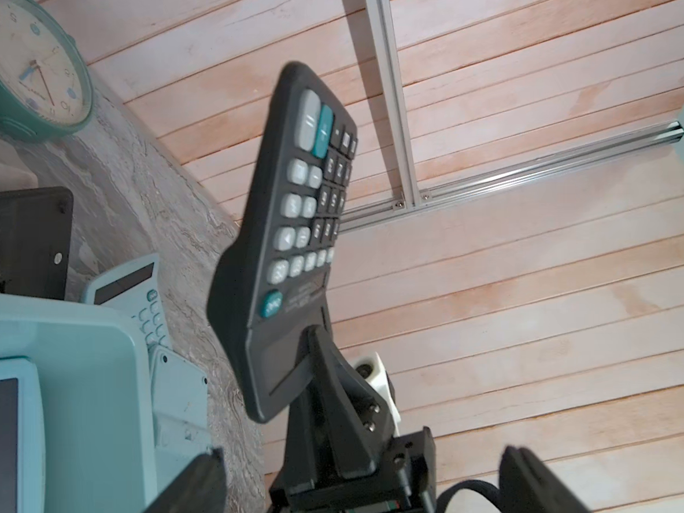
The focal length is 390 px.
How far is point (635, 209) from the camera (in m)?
0.770
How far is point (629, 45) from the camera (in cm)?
64.1
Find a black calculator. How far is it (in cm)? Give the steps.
Pixel: (266, 301)
Opposite edges: (243, 391), (336, 98)
Size in pixels = sqrt((336 - 243)^2 + (391 - 98)^2) = 307 px
True size ≈ 11.7 cm
Distance from the camera = focal length * true size / size in pixels = 390 * 11.7 / 307 = 14.9 cm
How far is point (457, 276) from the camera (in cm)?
79.3
